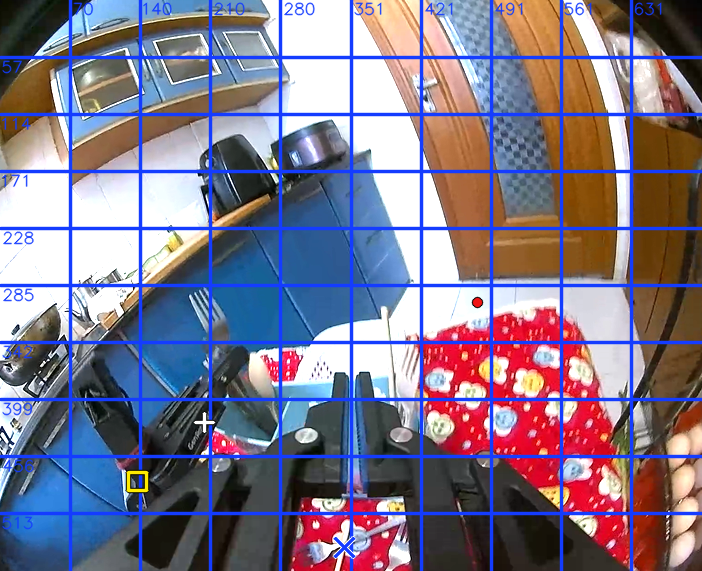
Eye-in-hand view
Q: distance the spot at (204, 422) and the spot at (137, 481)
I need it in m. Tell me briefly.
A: About 0.072 m, straight-line.
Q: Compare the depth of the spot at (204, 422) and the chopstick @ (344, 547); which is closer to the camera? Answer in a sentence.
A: It looks like the spot at (204, 422) is nearer.
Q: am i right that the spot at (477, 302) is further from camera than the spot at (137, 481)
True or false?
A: True
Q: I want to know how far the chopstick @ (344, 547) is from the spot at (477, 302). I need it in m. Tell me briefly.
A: Roughly 1.258 m in a straight line.
